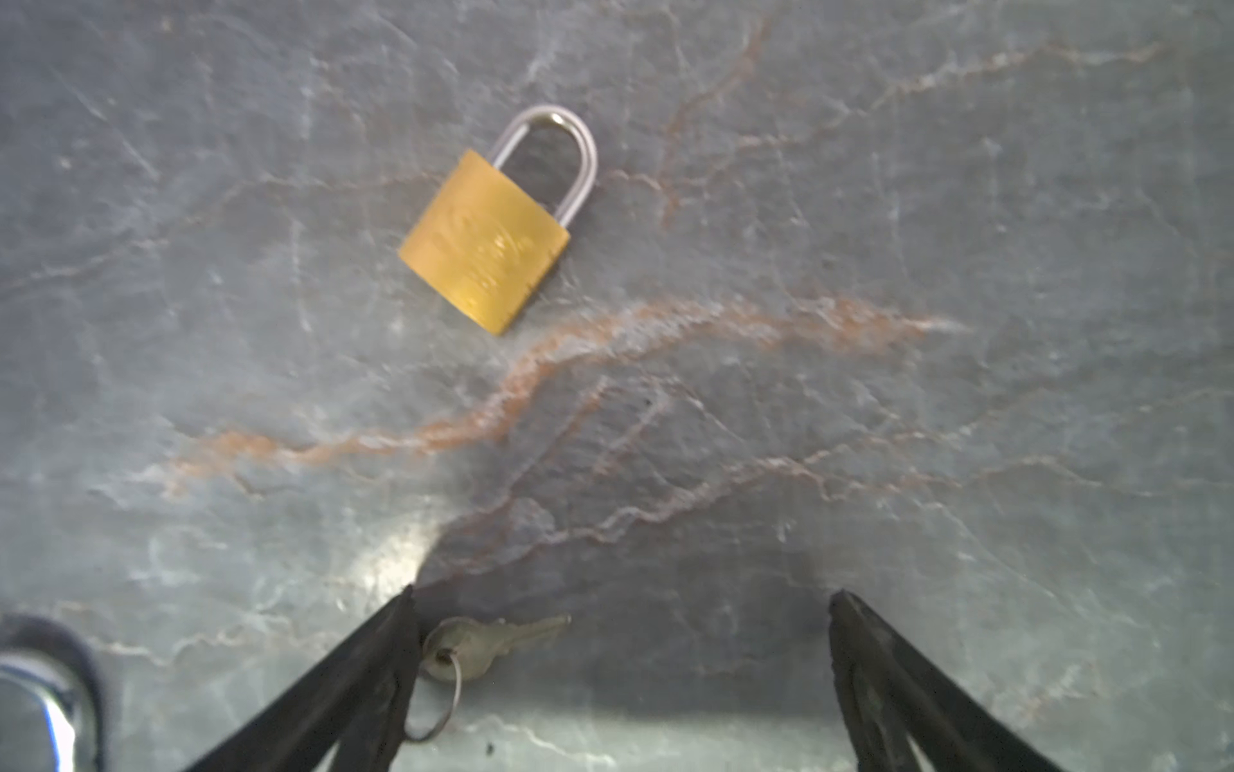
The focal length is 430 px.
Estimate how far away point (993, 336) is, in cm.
9.7
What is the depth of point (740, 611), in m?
0.099
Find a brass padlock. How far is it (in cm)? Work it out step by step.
Pixel: (486, 242)
Edge pixels: (446, 298), (574, 114)
Span in pixels = √((574 - 446)² + (298 - 114)²) = 224 px
Actual span ≈ 4.3 cm
Depth = focal length · actual span / span in pixels = 430 · 4.3 / 224 = 8.3 cm
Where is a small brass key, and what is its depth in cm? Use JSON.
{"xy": [477, 641], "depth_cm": 9.8}
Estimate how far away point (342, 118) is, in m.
0.091
